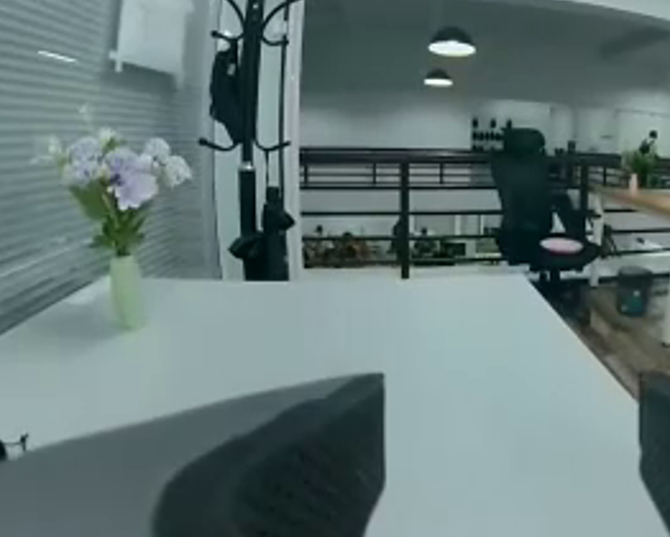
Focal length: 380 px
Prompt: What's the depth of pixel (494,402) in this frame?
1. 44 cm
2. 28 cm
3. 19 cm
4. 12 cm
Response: 1

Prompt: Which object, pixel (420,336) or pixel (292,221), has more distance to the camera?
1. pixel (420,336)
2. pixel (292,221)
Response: 2

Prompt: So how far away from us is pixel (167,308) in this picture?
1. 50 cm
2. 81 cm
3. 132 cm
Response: 2

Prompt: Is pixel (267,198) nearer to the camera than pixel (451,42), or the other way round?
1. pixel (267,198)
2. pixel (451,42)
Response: 1

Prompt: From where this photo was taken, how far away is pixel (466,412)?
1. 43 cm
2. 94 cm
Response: 1

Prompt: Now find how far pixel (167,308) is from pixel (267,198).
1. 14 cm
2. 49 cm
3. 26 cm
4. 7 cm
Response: 2

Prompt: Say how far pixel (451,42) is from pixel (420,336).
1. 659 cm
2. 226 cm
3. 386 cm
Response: 3

